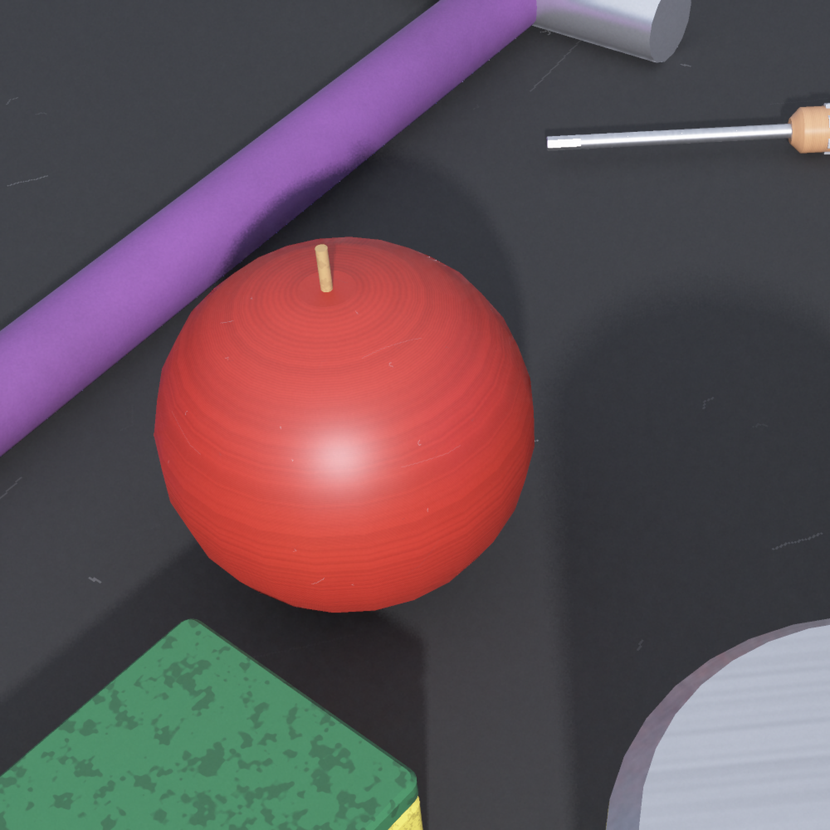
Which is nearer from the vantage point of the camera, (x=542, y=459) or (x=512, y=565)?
(x=512, y=565)

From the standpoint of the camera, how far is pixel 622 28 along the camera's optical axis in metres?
0.499

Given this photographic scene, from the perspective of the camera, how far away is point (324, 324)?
30.9cm

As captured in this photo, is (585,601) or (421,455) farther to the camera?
(585,601)

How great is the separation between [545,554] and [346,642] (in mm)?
51

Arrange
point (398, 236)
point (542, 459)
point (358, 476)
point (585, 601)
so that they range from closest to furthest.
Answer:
point (358, 476) → point (585, 601) → point (542, 459) → point (398, 236)

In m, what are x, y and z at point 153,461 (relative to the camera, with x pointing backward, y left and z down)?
(-0.392, 0.066, 0.012)

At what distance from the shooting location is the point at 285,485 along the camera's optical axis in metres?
0.304

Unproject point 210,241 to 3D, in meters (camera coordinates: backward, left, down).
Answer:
(-0.424, 0.056, -0.047)

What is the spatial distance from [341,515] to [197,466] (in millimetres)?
32

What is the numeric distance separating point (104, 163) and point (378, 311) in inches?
8.25

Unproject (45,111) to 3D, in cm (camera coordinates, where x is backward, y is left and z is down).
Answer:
(-51.5, 12.2, -10.0)

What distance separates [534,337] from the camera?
0.416 m

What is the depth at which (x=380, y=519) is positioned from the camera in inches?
12.05

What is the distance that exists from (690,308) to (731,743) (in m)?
0.242

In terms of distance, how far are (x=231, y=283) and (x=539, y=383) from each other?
0.105m

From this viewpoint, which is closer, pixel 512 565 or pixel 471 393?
pixel 471 393

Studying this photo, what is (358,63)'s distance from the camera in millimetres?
478

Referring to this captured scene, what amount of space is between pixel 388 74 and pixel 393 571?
0.206 m

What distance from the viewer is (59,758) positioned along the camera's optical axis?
0.287m

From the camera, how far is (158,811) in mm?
278

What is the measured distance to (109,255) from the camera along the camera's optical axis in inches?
16.29

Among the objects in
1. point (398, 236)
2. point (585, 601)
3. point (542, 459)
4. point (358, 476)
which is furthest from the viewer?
point (398, 236)
